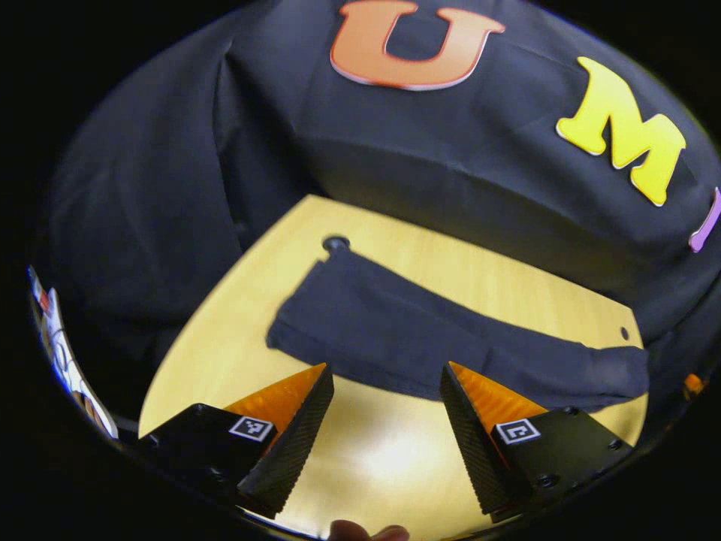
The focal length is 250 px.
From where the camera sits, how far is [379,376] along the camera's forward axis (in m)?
0.30

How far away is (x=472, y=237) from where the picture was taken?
0.53 meters

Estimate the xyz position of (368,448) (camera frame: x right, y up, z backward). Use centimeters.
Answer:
(-0.1, -25.2, -22.4)

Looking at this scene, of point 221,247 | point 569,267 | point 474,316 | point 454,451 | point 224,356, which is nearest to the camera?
point 454,451

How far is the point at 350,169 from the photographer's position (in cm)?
50.2

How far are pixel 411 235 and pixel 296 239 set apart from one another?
25.2 cm

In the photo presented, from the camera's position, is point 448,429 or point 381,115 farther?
point 381,115

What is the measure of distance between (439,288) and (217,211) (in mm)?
639

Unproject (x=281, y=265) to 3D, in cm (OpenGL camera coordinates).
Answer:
(-14.6, 1.0, -42.6)

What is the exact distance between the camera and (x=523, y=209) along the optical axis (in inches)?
16.60

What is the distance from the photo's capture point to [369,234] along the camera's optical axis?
0.52 metres

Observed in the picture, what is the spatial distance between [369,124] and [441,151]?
0.16 meters

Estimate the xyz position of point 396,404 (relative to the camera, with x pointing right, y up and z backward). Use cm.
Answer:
(4.1, -20.4, -27.3)

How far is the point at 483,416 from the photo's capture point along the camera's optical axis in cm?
7.4

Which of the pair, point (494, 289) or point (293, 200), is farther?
point (293, 200)

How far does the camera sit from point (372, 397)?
28.0 cm

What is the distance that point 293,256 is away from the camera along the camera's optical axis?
0.45 meters

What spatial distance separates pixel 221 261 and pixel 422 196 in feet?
2.15

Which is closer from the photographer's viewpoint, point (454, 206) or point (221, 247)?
point (454, 206)

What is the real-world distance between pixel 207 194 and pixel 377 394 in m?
0.67

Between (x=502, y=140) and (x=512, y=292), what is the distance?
36.1 centimetres

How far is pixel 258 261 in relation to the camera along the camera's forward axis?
16.65 inches

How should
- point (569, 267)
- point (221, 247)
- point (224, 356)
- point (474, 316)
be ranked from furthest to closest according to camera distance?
point (221, 247) > point (569, 267) > point (474, 316) > point (224, 356)
